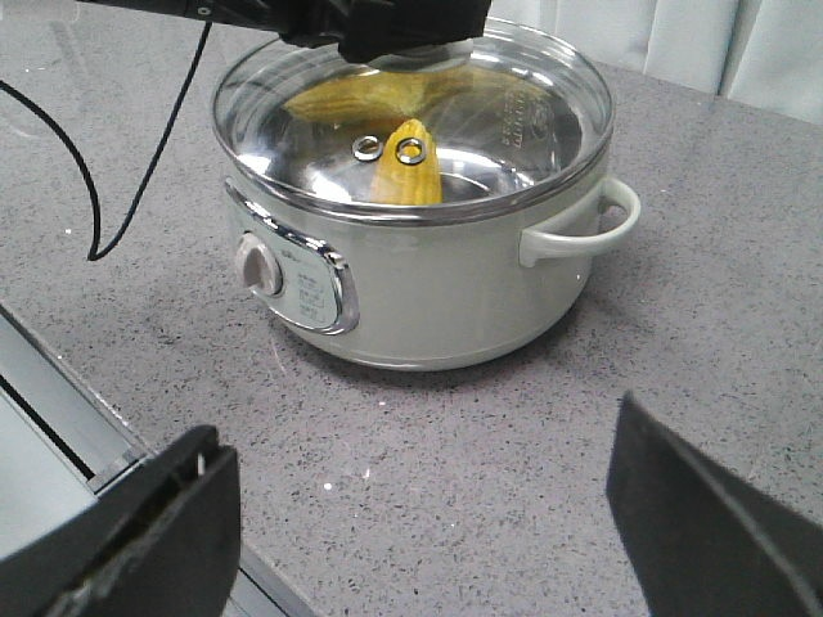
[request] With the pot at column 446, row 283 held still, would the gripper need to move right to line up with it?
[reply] Yes.
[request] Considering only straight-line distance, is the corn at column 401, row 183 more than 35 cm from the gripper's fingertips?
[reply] No.
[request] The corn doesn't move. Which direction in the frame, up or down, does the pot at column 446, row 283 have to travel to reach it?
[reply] up
